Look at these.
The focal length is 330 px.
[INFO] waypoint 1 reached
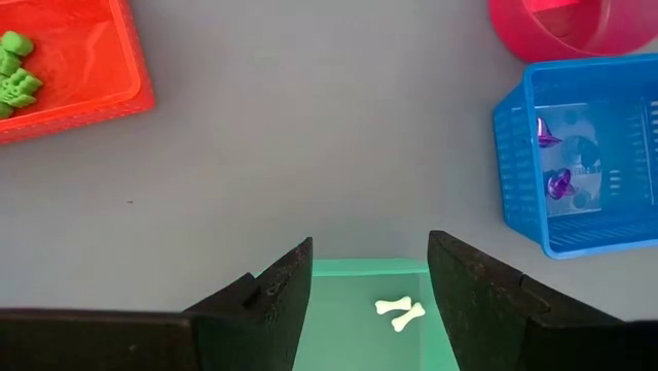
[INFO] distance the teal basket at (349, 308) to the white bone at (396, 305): 3 cm
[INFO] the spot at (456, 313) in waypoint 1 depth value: 8 cm
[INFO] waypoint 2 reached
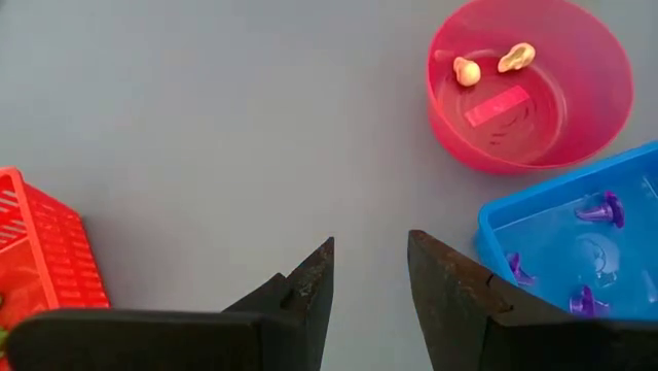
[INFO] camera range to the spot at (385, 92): 25 cm
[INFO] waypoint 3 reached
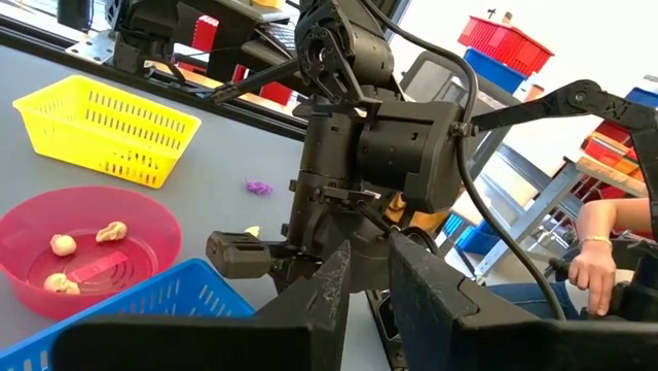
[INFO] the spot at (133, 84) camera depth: 55 cm
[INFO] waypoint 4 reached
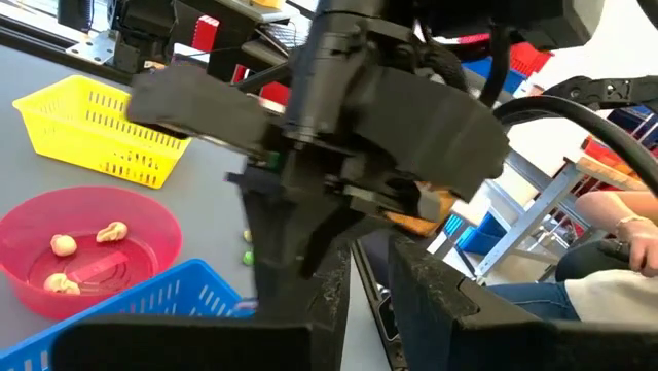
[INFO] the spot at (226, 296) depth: 26 cm
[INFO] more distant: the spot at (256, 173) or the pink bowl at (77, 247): the pink bowl at (77, 247)
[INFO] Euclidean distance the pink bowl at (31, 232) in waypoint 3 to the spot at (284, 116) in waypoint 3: 50 cm
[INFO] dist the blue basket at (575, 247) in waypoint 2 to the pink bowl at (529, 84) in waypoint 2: 12 cm
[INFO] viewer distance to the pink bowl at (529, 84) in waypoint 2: 24 cm
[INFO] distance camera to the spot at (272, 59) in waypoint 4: 90 cm
